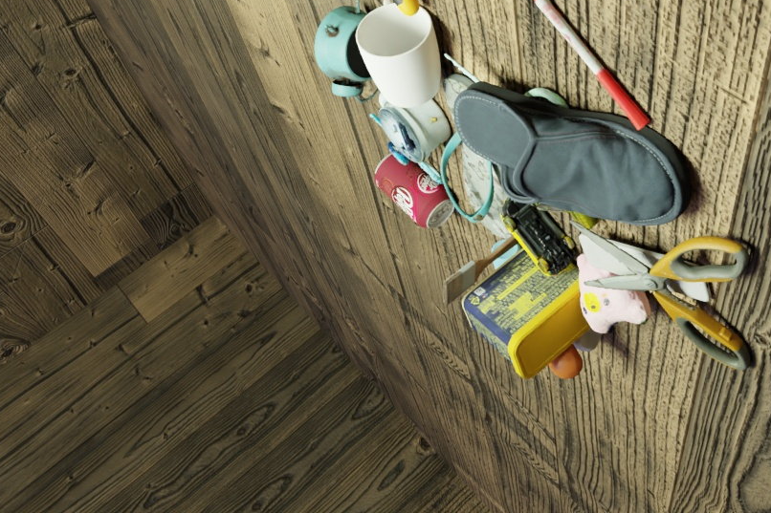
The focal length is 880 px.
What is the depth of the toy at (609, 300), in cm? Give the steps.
Opposite edges: (576, 263), (651, 311)
Physical span across the view ≈ 9.5 cm
Apparent span = √((651 − 576)² + (311 − 263)²) = 89 px
Distance from the camera = focal length × physical span / apparent span = 880 × 9.5 / 89 = 93.9 cm
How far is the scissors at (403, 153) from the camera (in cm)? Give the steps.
Opposite edges: (391, 109), (436, 183)
Physical span across the view ≈ 11.4 cm
Apparent span = √((436 − 391)² + (183 − 109)²) = 87 px
Distance from the camera = focal length × physical span / apparent span = 880 × 11.4 / 87 = 115.3 cm
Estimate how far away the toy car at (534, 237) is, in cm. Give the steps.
Opposite edges: (508, 199), (565, 269)
Physical span across the view ≈ 10.3 cm
Apparent span = √((565 − 508)² + (269 − 199)²) = 90 px
Distance from the camera = focal length × physical span / apparent span = 880 × 10.3 / 90 = 100.7 cm
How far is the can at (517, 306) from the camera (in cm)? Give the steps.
Opposite edges: (487, 341), (576, 267)
Physical span across the view ≈ 13.6 cm
Apparent span = √((576 − 487)² + (341 − 267)²) = 116 px
Distance from the camera = focal length × physical span / apparent span = 880 × 13.6 / 116 = 103.2 cm
